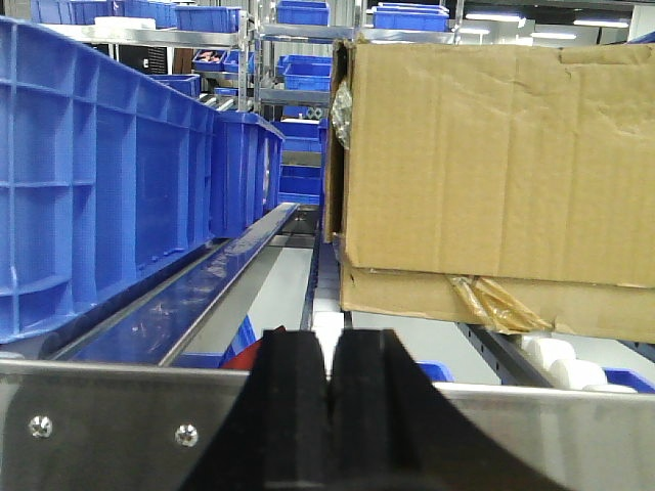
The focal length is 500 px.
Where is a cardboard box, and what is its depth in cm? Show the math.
Location: (490, 164)
Edges: (488, 325), (490, 45)
Span in pixels = sqrt((490 - 488)**2 + (325 - 45)**2) = 280 px
Actual span ~ 18.6 cm
Depth = focal length * actual span / span in pixels = 500 * 18.6 / 280 = 33.2 cm
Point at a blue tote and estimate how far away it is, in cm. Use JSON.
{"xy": [103, 174], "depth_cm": 32.5}
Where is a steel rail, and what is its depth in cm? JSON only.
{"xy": [103, 420], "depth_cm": 18.8}
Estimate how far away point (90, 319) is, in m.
0.308
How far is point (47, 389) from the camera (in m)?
0.191
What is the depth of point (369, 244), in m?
0.352
